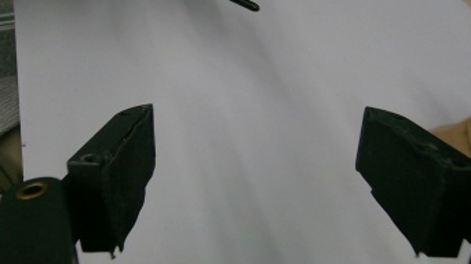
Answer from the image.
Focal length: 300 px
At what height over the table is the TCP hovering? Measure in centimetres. approximately 12.7 centimetres
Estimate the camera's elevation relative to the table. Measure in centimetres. approximately 22.5 centimetres
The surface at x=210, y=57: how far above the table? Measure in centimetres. approximately 0.0 centimetres
